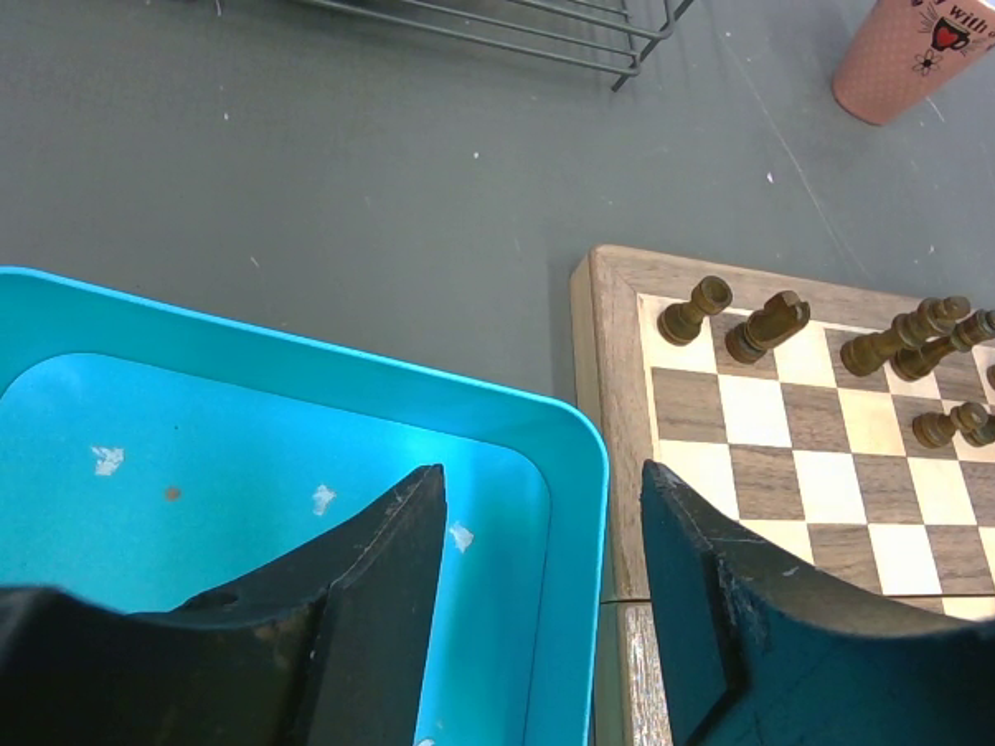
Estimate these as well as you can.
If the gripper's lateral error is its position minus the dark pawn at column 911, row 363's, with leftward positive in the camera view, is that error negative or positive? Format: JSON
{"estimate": "positive"}
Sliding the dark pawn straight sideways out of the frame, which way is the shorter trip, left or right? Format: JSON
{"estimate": "right"}
